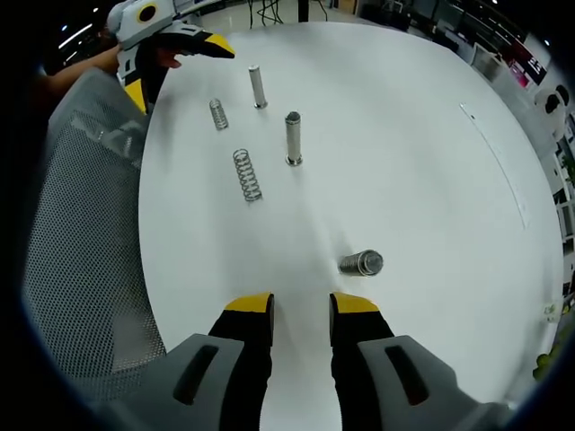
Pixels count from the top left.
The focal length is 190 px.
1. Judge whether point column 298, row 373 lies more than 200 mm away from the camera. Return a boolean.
false
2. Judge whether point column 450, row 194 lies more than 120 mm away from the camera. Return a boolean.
true
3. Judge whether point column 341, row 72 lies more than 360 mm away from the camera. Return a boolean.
false
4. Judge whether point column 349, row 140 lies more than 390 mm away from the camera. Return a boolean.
false
